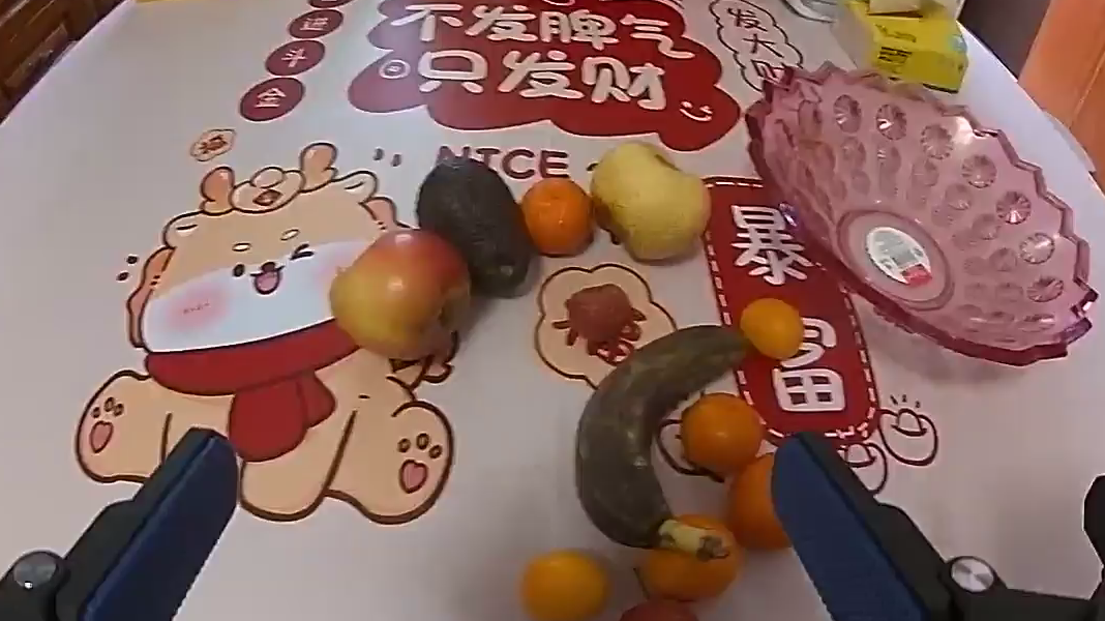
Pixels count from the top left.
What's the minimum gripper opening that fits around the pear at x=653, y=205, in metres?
~0.071 metres
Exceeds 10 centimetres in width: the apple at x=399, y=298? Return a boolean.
false
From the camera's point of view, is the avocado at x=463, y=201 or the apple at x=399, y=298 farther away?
the avocado
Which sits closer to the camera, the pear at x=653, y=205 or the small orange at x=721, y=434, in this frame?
the small orange
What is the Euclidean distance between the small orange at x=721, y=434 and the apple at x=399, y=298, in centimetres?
~16.0 centimetres
